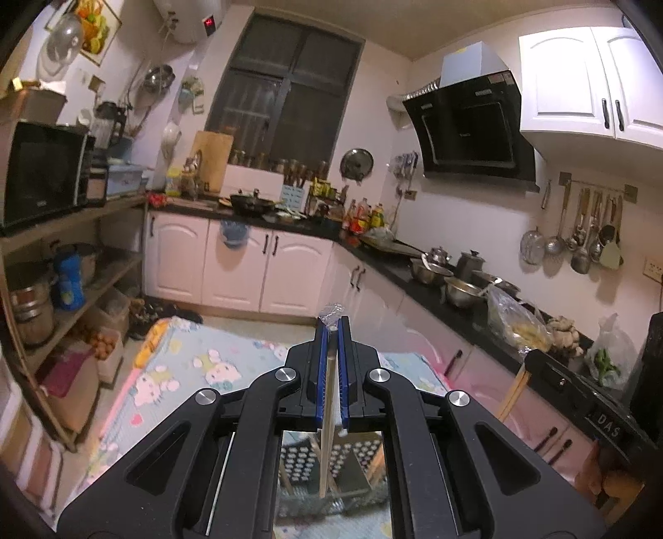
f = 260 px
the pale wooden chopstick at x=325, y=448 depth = 0.1 m.
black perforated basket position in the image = x=301, y=454
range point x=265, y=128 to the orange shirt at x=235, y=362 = No orange shirt visible.
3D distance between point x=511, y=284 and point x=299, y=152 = 1.9 m.
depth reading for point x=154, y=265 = 1.4 m.
